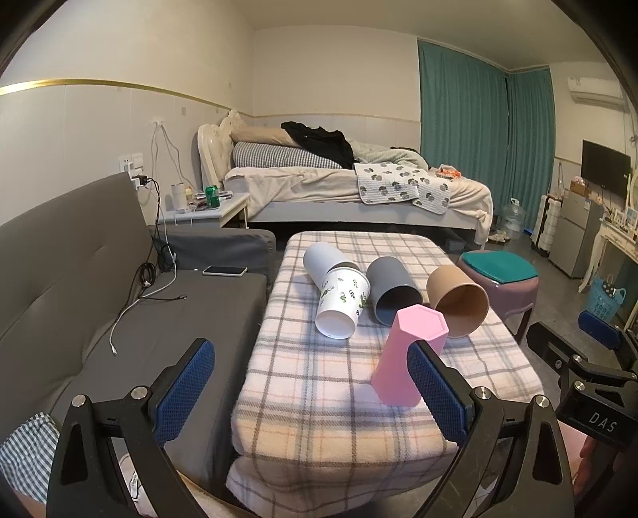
290mm: is the spot at pixel (314, 266) farther than that from the camera?
Answer: yes
Does the camera see the spot at pixel (248, 340) from a shorter distance than the spot at pixel (373, 400)?
Answer: no
which of the spot at pixel (207, 411) and the spot at pixel (219, 315) does the camera see from farther away
Answer: spot at pixel (219, 315)
closer one? the spot at pixel (133, 301) / the spot at pixel (353, 401)
Answer: spot at pixel (353, 401)
